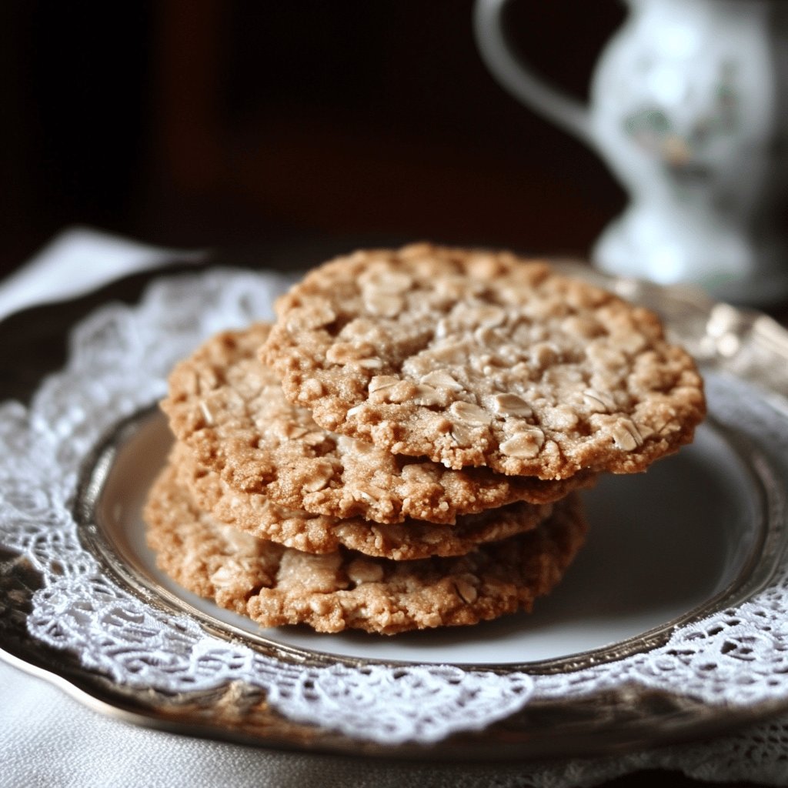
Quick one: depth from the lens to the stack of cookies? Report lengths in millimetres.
280
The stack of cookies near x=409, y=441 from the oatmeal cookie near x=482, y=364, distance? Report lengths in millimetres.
29
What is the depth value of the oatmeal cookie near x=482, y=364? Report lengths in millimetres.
301
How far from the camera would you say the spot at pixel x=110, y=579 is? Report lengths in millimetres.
294
